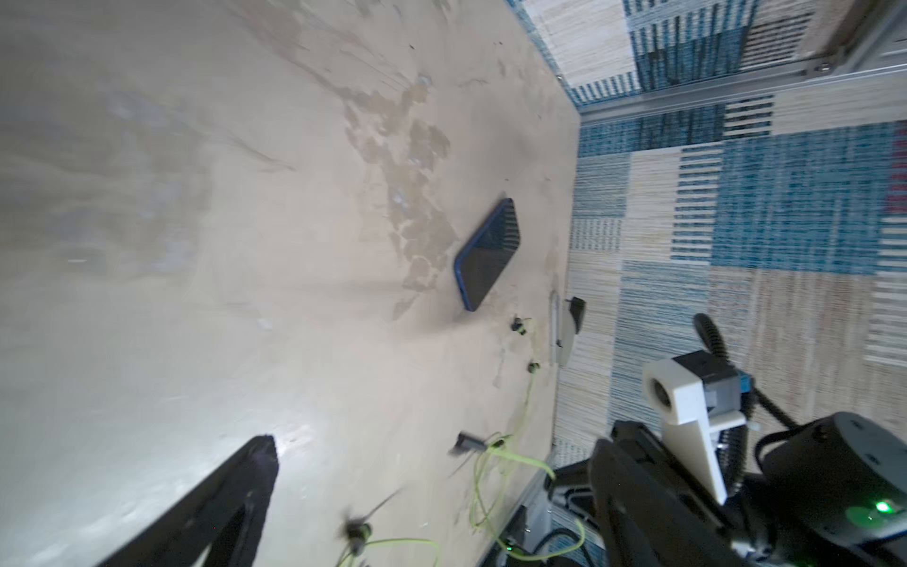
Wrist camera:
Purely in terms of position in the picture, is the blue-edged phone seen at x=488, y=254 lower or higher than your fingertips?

In the picture, the blue-edged phone seen at x=488, y=254 appears higher than the fingertips.

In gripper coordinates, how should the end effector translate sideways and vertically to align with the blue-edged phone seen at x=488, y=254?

The alignment correction needed for the blue-edged phone seen at x=488, y=254 in the end effector's frame is 2.3 inches right and 2.4 inches down.

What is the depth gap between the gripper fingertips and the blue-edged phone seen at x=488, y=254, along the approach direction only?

11.2 inches ahead.

